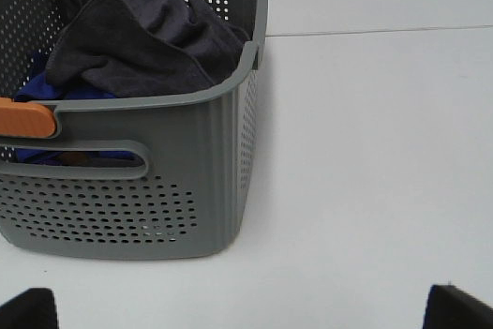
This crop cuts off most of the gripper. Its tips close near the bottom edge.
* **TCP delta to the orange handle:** 5.8 inches left, 0.7 inches up, 7.4 inches forward.
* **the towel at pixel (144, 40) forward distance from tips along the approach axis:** 15.5 inches.
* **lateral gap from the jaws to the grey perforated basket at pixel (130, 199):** 3.2 inches left.
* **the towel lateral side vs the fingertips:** Left.
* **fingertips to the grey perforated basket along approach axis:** 9.2 inches.
